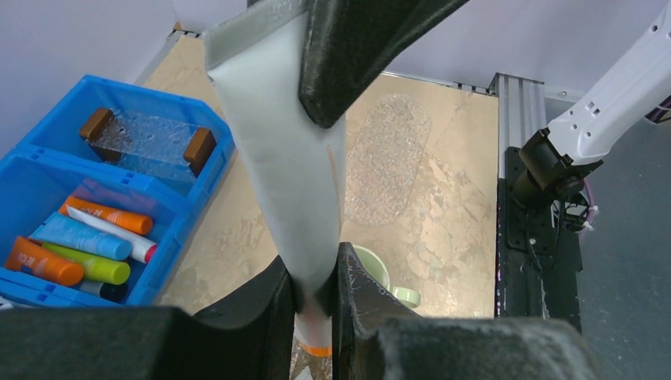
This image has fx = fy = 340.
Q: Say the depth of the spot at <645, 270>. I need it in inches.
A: 20 inches
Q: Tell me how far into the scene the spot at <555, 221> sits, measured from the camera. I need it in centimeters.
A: 54 centimeters
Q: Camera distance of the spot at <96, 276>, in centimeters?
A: 43 centimeters
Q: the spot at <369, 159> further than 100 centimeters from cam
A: no
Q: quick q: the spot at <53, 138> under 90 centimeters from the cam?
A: yes
